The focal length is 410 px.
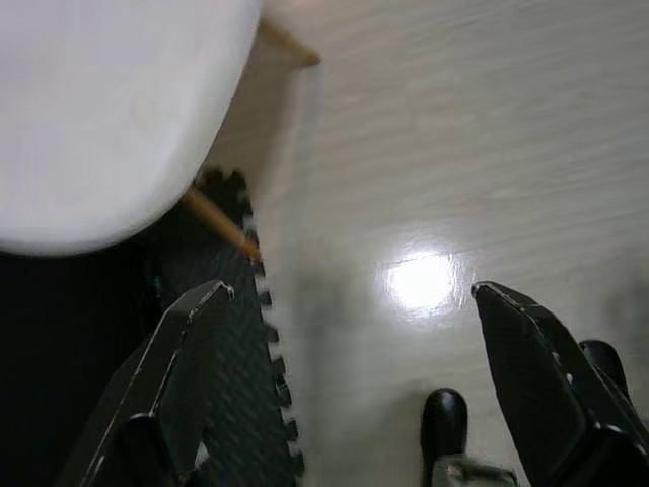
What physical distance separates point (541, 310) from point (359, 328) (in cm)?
61.3

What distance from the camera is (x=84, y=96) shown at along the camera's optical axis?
32.3 cm

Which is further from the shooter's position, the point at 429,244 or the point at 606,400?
the point at 429,244

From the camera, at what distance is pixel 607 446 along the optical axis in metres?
0.064

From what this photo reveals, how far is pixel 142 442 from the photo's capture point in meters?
0.067

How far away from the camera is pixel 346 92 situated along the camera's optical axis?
734mm

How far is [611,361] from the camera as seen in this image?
2.001 ft

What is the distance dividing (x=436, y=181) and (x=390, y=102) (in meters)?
0.161

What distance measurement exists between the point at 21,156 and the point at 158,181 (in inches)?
4.18

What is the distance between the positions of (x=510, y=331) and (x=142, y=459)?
7.9 centimetres

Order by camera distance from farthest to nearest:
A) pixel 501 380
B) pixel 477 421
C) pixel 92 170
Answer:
pixel 477 421 > pixel 92 170 > pixel 501 380

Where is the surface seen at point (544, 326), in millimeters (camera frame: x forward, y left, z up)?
(83, -44, -17)

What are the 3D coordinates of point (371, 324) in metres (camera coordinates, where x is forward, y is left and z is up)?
(0.687, -0.073, -0.138)

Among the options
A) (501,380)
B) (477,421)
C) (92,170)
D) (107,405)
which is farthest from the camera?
(477,421)

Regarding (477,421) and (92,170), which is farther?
(477,421)

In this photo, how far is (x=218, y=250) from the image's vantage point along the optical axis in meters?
0.728

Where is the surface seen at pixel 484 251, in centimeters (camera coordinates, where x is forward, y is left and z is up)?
(66.7, -25.4, -1.6)

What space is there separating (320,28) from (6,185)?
24.11 inches

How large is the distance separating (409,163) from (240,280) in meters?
0.351

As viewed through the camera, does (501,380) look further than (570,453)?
Yes

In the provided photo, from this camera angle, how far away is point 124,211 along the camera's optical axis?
0.330 metres

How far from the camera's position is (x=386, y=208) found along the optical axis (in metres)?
0.696

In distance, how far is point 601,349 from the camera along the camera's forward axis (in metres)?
0.615
